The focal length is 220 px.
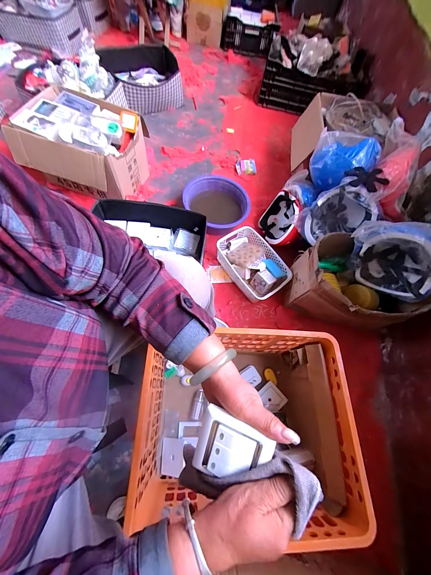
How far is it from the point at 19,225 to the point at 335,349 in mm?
627

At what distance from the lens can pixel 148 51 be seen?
1321mm

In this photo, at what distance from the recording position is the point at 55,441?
22.0cm

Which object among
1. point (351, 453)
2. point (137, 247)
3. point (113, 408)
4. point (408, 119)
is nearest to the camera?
point (137, 247)

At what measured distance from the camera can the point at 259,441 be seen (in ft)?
0.804

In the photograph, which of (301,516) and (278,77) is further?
(278,77)

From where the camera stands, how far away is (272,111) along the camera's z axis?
1.448 meters

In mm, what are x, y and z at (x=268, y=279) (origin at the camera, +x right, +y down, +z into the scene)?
(201, -31, 837)

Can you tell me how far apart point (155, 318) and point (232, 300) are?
613 millimetres

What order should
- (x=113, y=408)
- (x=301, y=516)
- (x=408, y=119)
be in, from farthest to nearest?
(x=408, y=119), (x=113, y=408), (x=301, y=516)

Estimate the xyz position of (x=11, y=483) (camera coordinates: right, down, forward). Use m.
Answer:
(-0.168, 0.162, 0.183)

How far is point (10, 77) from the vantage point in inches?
55.51

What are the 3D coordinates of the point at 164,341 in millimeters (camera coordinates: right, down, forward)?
(-69, 72, 296)

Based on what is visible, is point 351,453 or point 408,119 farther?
point 408,119

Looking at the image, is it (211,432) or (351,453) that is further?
(351,453)

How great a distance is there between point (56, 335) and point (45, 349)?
1.4 centimetres

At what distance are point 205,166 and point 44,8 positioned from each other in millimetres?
1682

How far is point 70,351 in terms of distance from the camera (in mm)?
237

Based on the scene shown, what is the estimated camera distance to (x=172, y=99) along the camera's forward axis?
1428 millimetres

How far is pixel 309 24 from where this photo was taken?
61.56 inches

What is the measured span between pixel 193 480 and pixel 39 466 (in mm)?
177

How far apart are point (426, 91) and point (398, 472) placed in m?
1.398

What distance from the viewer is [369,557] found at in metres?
0.596
